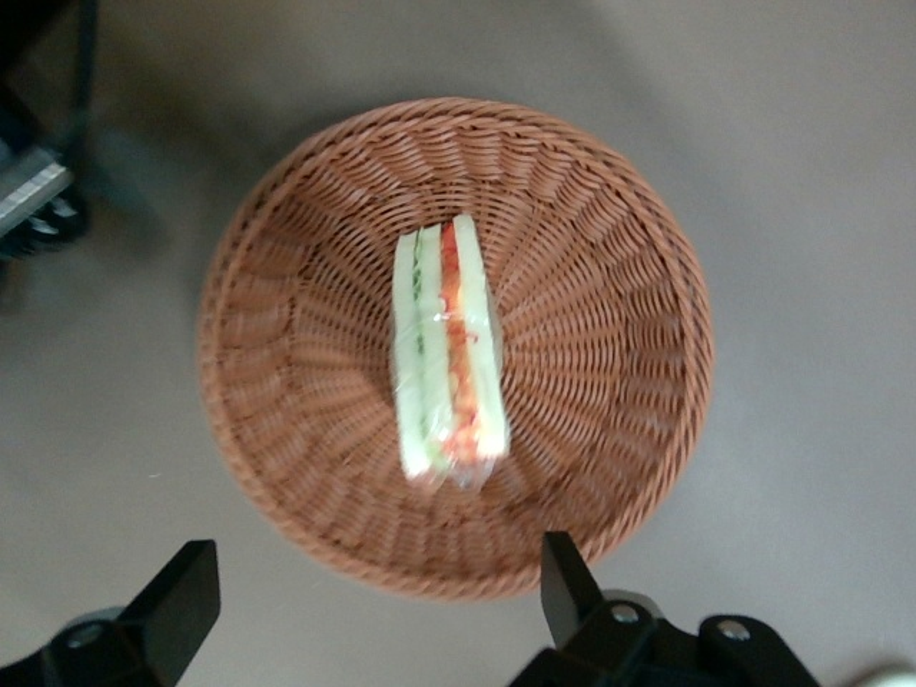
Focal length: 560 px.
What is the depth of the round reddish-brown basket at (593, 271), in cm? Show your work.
True span ≈ 29.3 cm
Edges: (200, 324), (710, 373)
Apparent span = √((710 − 200)² + (373 − 324)²) = 512 px
Depth = focal length × true span / apparent span = 560 × 29.3 / 512 = 32.0 cm
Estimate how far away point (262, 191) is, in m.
0.297
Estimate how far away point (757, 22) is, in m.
0.330
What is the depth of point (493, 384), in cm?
26.2
